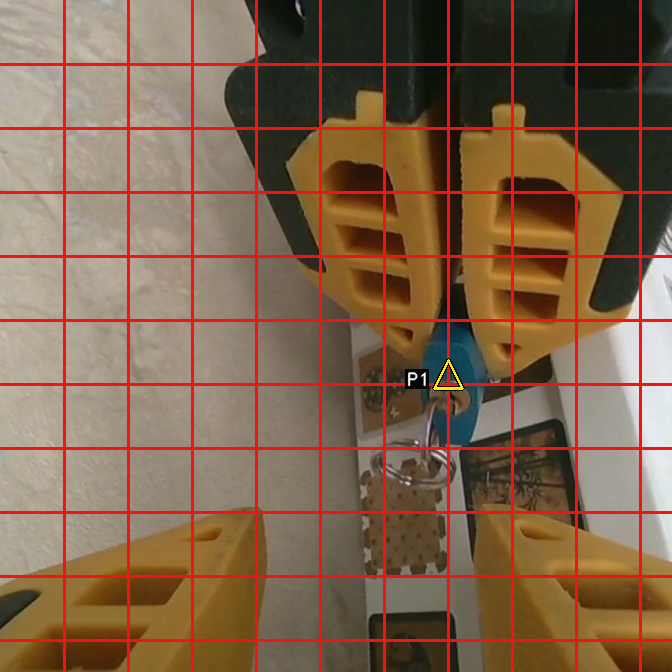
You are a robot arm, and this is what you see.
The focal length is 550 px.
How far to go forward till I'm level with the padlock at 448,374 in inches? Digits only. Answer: 0.8
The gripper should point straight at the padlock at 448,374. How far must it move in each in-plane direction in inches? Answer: 0.6 right; 0.8 up
